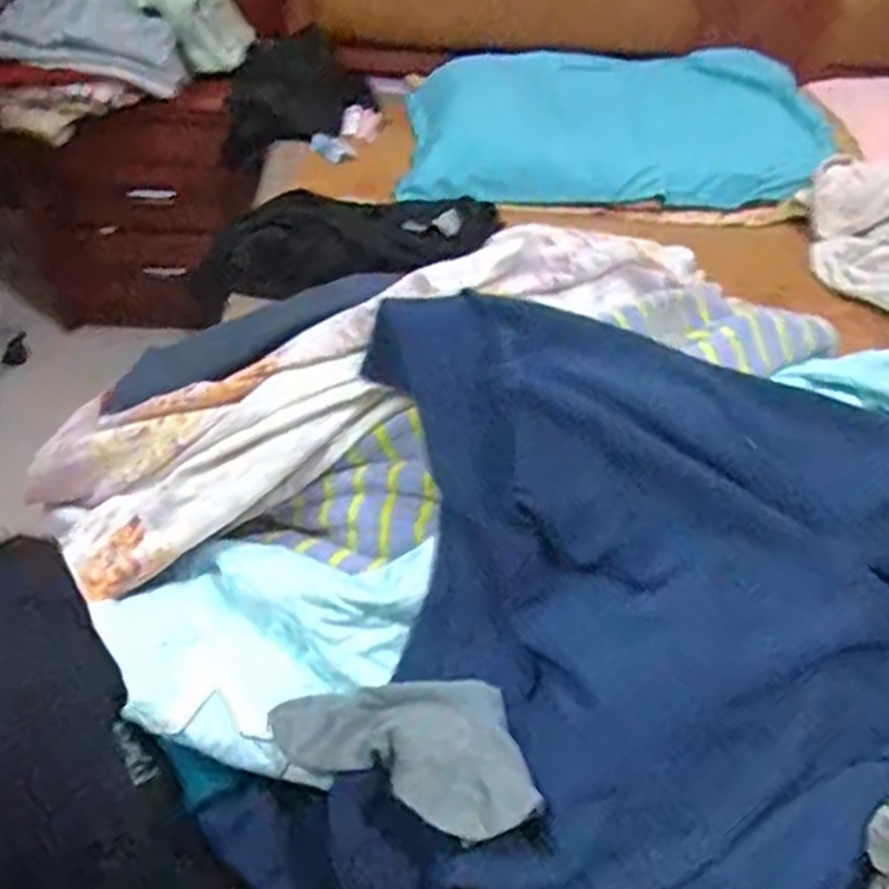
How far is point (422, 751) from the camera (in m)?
0.570
